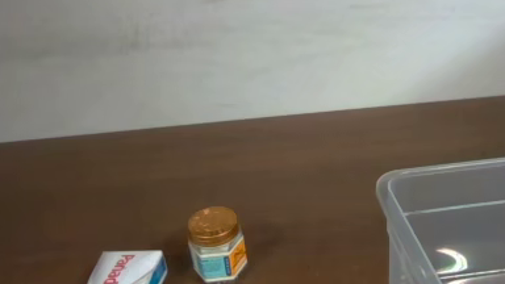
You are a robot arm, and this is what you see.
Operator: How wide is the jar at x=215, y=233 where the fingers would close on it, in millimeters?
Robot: ~41 millimeters
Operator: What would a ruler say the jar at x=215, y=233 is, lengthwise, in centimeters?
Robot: ~6.0 centimeters
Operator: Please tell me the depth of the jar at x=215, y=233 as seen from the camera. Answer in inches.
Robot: ~12.7 inches
